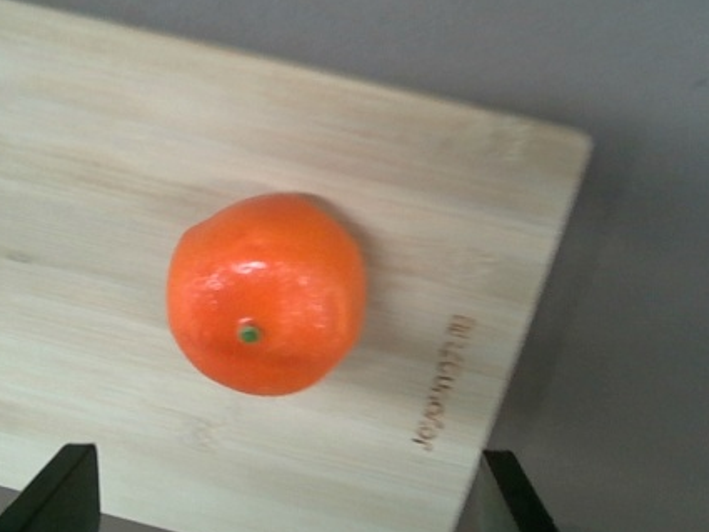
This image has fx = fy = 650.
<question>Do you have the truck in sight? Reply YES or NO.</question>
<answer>NO</answer>
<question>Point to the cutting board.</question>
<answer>[125, 184]</answer>
